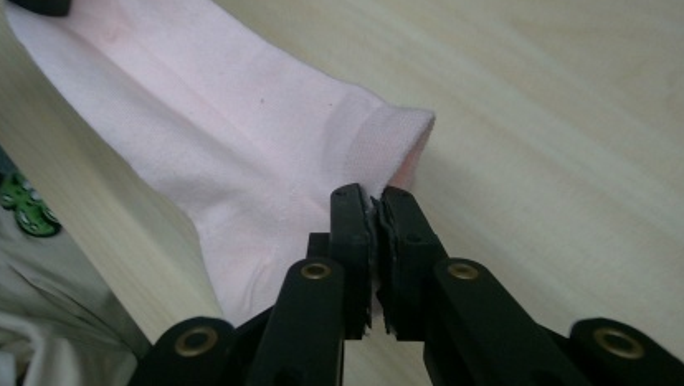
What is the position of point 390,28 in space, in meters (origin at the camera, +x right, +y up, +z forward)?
(0.026, 0.089, 0.195)

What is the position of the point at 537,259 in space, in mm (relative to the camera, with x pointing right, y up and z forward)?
(84, -29, 154)

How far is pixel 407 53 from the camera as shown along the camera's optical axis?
0.190 meters

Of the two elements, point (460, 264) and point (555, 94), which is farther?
point (555, 94)

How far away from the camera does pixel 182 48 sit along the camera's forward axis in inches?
5.05

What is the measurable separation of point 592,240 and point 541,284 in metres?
0.030

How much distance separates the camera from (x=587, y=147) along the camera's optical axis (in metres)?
0.164

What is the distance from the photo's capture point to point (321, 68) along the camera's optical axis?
0.637ft

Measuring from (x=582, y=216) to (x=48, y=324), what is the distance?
0.303 metres

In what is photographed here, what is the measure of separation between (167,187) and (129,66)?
0.180ft

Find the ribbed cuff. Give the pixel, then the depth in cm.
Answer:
[385, 144], 9.5 cm

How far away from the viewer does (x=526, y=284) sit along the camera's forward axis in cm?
15.2

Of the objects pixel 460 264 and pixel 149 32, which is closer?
pixel 460 264

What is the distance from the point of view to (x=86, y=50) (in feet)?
0.429

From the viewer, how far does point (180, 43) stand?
0.422 ft

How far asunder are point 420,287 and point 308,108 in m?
0.063

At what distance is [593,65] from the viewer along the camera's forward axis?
0.573 feet

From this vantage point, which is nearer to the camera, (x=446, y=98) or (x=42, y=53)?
(x=42, y=53)
